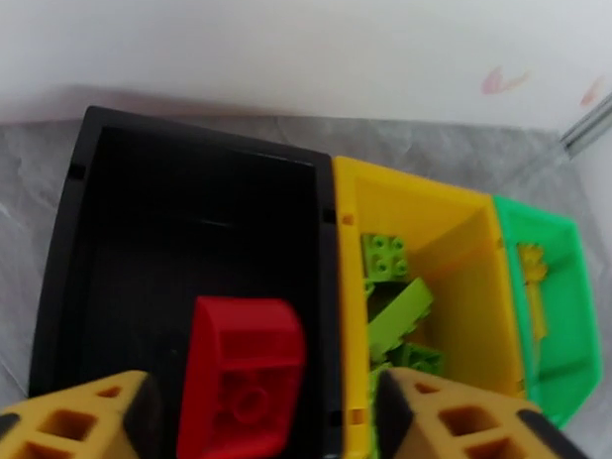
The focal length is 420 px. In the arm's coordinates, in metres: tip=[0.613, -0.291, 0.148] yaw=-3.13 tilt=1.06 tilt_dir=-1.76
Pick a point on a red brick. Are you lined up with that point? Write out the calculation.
Red brick: at (240, 380)
Going straight down, the gripper lands at: (233, 394)
Error right in the picture ~ 0.002 m
Error up in the picture ~ 0.005 m
Picture right, in the arm's axes = (cos(yaw), sin(yaw)) = (cos(-3.13), sin(-3.13)) = (-1.000, -0.012)
Picture up, in the arm's axes = (-sin(yaw), cos(yaw)) = (0.012, -1.000)
Move = error right * picture right + error up * picture up = 0.002 * (-1.000, -0.012) + 0.005 * (0.012, -1.000) = (-0.002, -0.005) m
Goal = tip + move = (0.613, -0.291) + (-0.002, -0.005) = (0.611, -0.296) m
Length of the move = sqrt((-0.002)**2 + (-0.005)**2) = 0.005 m
Lined up (within 0.02 m)? 0.005 < 0.02, so yes
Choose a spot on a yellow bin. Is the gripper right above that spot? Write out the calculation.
Yellow bin: at (440, 211)
Going straight down, the gripper lands at: (233, 394)
Error right in the picture ~ 0.134 m
Error up in the picture ~ 0.105 m
Picture right, in the arm's axes = (cos(yaw), sin(yaw)) = (cos(-3.13), sin(-3.13)) = (-1.000, -0.012)
Picture up, in the arm's axes = (-sin(yaw), cos(yaw)) = (0.012, -1.000)
Move = error right * picture right + error up * picture up = 0.134 * (-1.000, -0.012) + 0.105 * (0.012, -1.000) = (-0.133, -0.107) m
Goal = tip + move = (0.613, -0.291) + (-0.133, -0.107) = (0.480, -0.398) m
Length of the move = sqrt((-0.133)**2 + (-0.107)**2) = 0.171 m
Lined up (within 0.02 m)? 0.171 >= 0.02, so no
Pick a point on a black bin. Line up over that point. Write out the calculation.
Black bin: at (84, 172)
Going straight down, the gripper lands at: (233, 394)
Error right in the picture ~ -0.062 m
Error up in the picture ~ 0.081 m
Picture right, in the arm's axes = (cos(yaw), sin(yaw)) = (cos(-3.13), sin(-3.13)) = (-1.000, -0.012)
Picture up, in the arm's axes = (-sin(yaw), cos(yaw)) = (0.012, -1.000)
Move = error right * picture right + error up * picture up = -0.062 * (-1.000, -0.012) + 0.081 * (0.012, -1.000) = (0.063, -0.080) m
Goal = tip + move = (0.613, -0.291) + (0.063, -0.080) = (0.676, -0.371) m
Length of the move = sqrt(0.063**2 + (-0.080)**2) = 0.102 m
Already lined up (within 0.02 m)? 0.102 >= 0.02, so no
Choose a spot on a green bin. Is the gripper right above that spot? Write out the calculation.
Green bin: at (567, 289)
Going straight down, the gripper lands at: (233, 394)
Error right in the picture ~ 0.283 m
Error up in the picture ~ 0.058 m
Picture right, in the arm's axes = (cos(yaw), sin(yaw)) = (cos(-3.13), sin(-3.13)) = (-1.000, -0.012)
Picture up, in the arm's axes = (-sin(yaw), cos(yaw)) = (0.012, -1.000)
Move = error right * picture right + error up * picture up = 0.283 * (-1.000, -0.012) + 0.058 * (0.012, -1.000) = (-0.282, -0.061) m
Goal = tip + move = (0.613, -0.291) + (-0.282, -0.061) = (0.331, -0.352) m
Length of the move = sqrt((-0.282)**2 + (-0.061)**2) = 0.289 m
Lined up (within 0.02 m)? 0.289 >= 0.02, so no
